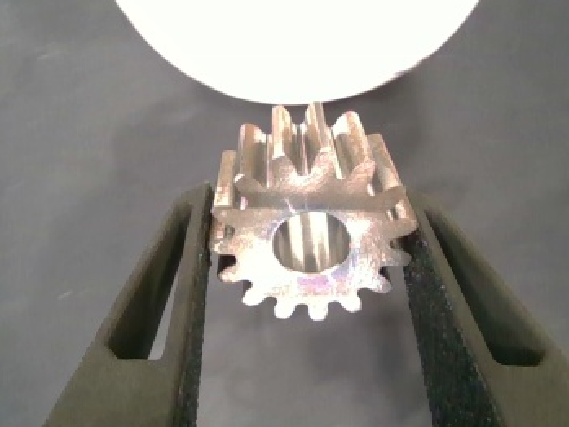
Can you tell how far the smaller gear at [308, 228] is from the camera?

~0.110 meters

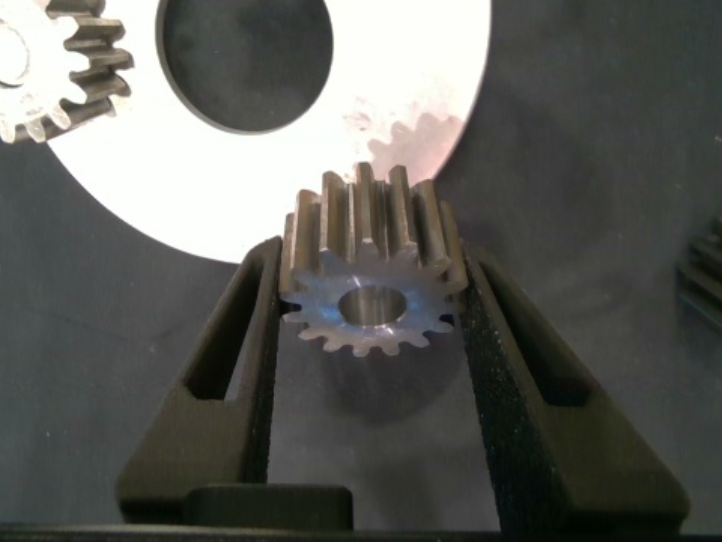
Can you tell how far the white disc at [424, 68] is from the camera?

~0.145 meters

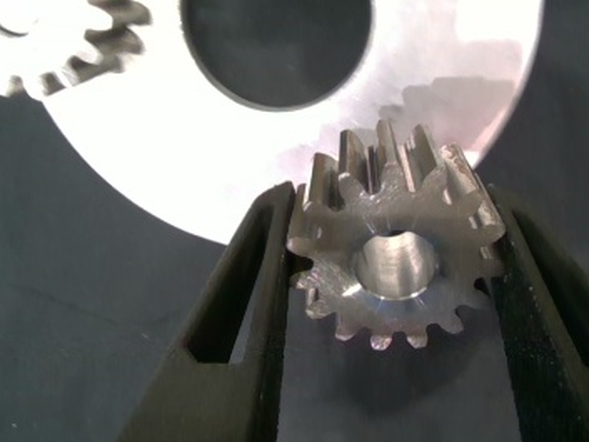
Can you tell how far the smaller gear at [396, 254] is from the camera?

~0.109 meters

